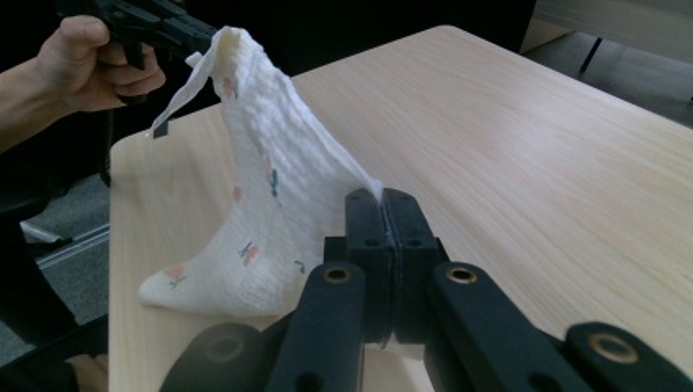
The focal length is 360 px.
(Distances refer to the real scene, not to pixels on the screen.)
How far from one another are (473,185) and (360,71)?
298mm

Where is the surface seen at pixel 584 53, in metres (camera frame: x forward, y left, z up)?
(1.763, -1.192, 0.713)

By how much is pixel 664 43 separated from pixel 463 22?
63.5 centimetres

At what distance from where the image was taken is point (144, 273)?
0.338m

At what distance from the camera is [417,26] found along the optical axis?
45.64 inches

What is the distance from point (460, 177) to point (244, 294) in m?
0.245

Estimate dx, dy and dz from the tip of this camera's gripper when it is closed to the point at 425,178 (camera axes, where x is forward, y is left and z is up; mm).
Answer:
(265, -76, 24)

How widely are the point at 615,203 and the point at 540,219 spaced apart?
72mm

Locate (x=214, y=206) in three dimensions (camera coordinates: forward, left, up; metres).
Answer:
(0.390, 0.144, -0.012)

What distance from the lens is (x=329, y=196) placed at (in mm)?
147

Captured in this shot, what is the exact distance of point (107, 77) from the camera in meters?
0.315

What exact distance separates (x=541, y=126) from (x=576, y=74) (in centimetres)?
157.6

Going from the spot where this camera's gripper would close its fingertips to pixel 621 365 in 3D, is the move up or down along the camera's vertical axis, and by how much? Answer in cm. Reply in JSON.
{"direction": "down", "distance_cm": 1.7}

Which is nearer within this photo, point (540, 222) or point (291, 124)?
point (291, 124)

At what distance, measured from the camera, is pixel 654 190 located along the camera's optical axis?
327 millimetres

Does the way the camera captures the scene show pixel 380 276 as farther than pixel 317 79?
No

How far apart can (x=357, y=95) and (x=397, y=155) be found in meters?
0.153

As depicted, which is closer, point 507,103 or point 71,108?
point 71,108

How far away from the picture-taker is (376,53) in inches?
23.72

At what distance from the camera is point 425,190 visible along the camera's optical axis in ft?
1.201

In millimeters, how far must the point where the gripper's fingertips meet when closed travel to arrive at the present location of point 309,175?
47

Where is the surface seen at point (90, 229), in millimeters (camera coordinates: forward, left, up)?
(1372, 993, -133)

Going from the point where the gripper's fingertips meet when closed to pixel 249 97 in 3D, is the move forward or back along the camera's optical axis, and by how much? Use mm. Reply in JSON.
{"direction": "forward", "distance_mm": 41}

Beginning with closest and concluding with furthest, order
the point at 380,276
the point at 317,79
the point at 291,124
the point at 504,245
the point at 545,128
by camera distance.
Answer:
the point at 380,276
the point at 291,124
the point at 504,245
the point at 545,128
the point at 317,79

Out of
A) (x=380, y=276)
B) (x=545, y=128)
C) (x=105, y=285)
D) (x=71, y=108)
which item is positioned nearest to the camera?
(x=380, y=276)

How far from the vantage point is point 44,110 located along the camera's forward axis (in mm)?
333

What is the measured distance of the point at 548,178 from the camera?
1.163ft
